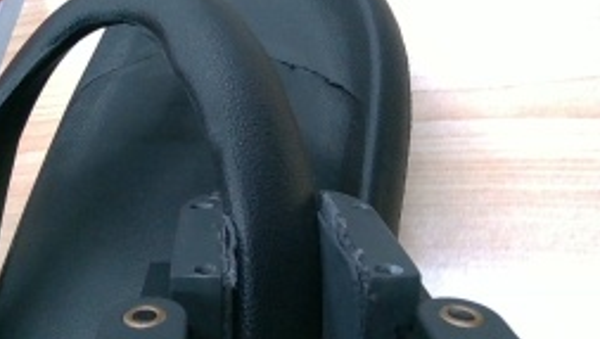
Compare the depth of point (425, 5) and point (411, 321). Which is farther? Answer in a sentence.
Between point (425, 5) and point (411, 321), the one lying at greater depth is point (425, 5).
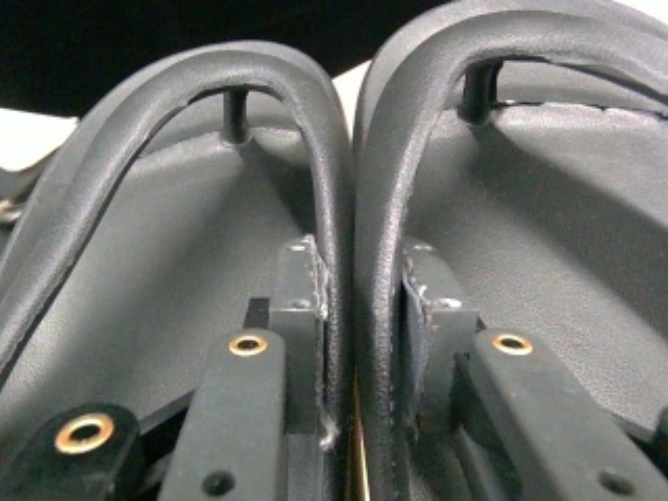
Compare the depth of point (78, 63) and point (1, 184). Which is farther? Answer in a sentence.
Between point (78, 63) and point (1, 184), the one lying at greater depth is point (78, 63).
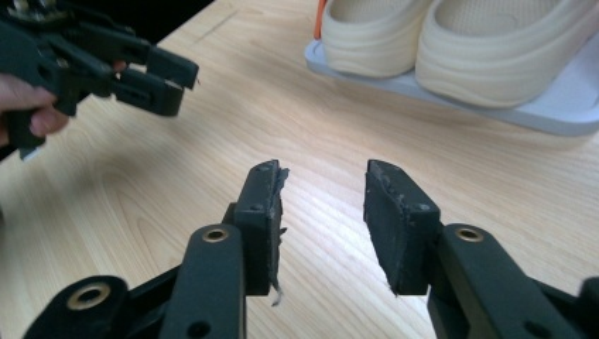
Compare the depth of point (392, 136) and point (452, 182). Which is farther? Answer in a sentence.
Between point (392, 136) and point (452, 182), the one lying at greater depth is point (392, 136).
